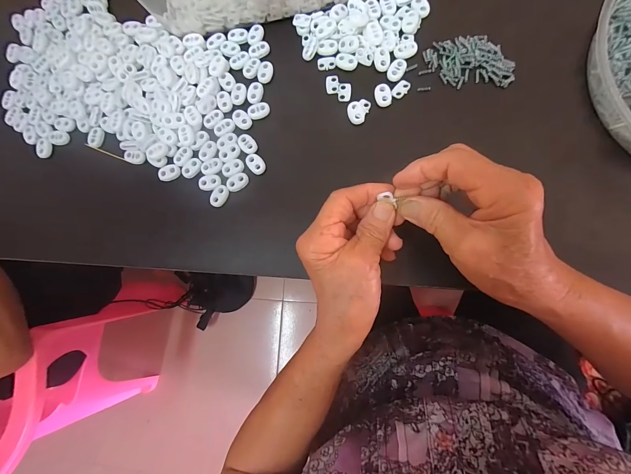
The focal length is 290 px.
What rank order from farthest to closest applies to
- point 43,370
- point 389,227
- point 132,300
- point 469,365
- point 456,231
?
point 132,300, point 43,370, point 469,365, point 389,227, point 456,231

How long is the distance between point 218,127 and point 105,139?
13.2 cm

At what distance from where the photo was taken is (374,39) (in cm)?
28.8

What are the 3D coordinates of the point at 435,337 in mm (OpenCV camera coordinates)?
(141, 118, 347)

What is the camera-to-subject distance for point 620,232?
250 mm

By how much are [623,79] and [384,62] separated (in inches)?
8.10

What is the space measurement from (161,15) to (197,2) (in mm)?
41

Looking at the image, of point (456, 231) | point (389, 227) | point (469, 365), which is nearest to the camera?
point (456, 231)

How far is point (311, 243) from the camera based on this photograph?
0.675 ft

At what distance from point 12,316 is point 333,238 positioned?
64.2cm

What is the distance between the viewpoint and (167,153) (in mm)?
304

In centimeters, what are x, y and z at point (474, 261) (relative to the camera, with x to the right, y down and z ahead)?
(9.8, 1.5, 18.1)

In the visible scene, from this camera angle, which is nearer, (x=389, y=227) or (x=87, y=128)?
(x=389, y=227)

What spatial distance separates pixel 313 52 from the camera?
30.0 centimetres

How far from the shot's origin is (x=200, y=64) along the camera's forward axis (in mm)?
303

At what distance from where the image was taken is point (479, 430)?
230mm

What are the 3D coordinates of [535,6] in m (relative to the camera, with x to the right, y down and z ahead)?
(0.213, -0.223, 0.285)

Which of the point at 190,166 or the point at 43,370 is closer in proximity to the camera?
the point at 190,166

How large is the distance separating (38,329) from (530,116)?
0.85 metres

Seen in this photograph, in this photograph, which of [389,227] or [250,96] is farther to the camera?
[250,96]

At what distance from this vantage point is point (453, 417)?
239 mm

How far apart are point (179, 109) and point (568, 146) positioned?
366 mm

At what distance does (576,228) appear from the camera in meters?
0.25
